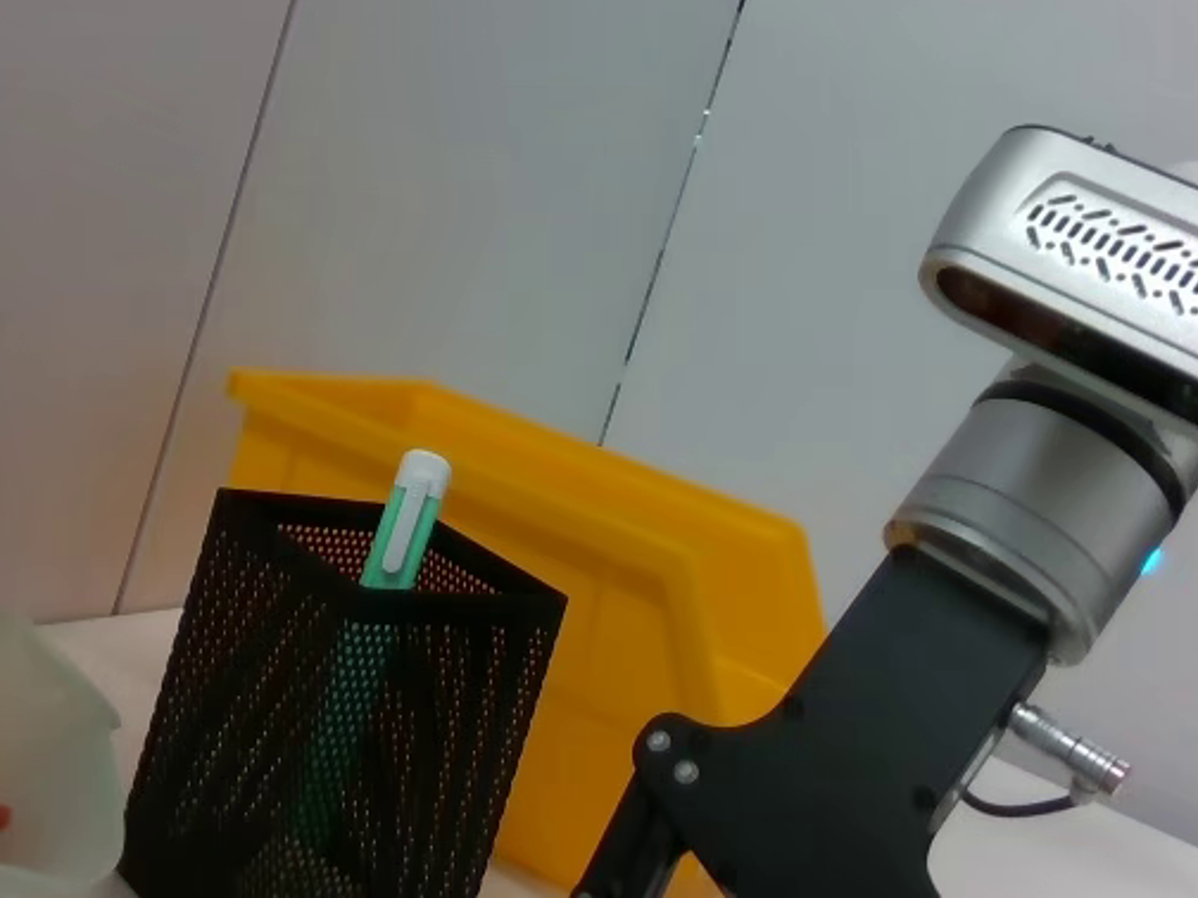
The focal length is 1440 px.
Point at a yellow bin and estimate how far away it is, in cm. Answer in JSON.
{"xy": [676, 590], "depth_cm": 44.3}
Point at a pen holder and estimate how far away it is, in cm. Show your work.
Location: (345, 732)
Endpoints: (171, 657), (518, 757)
Apparent size = sqrt((518 - 171)**2 + (757 - 657)**2) = 361 px
Real size ~ 9.7 cm
Depth = focal length * real size / apparent size = 1440 * 9.7 / 361 = 38.7 cm
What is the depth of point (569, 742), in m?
0.47
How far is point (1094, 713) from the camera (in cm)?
80.7
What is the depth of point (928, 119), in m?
0.86
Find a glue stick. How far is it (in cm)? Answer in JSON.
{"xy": [395, 528], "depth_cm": 41.2}
